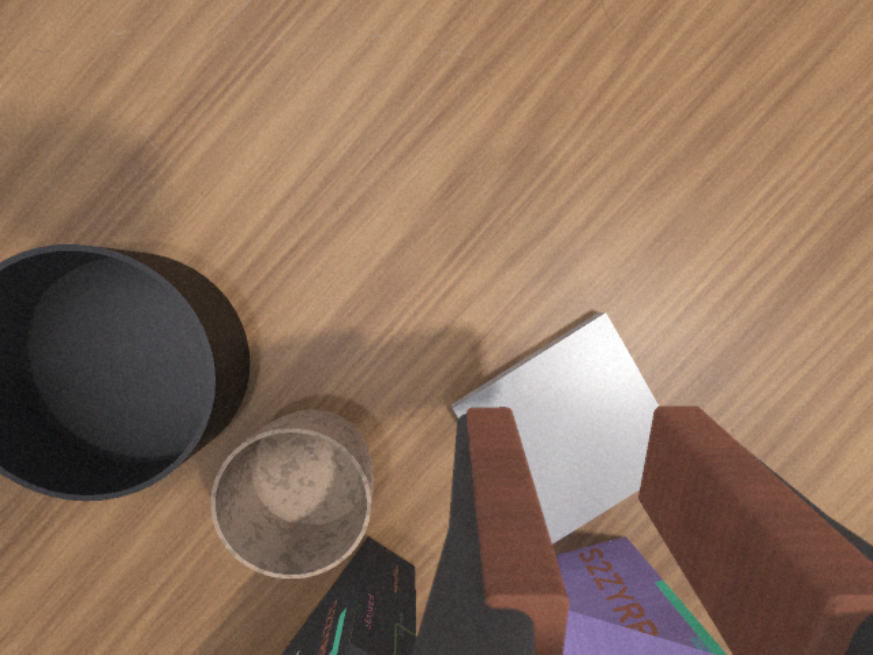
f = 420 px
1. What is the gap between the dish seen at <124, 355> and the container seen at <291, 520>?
0.8 centimetres
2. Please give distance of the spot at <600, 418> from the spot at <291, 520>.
10.4 centimetres
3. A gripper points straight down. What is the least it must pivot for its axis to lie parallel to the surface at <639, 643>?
50 degrees
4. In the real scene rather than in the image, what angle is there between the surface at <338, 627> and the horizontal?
90 degrees
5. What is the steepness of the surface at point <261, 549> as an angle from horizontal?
88 degrees
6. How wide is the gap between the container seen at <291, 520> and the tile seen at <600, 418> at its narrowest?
2.9 centimetres
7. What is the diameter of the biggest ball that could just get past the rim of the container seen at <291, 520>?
3.9 centimetres
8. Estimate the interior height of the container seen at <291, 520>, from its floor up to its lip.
2.1 centimetres
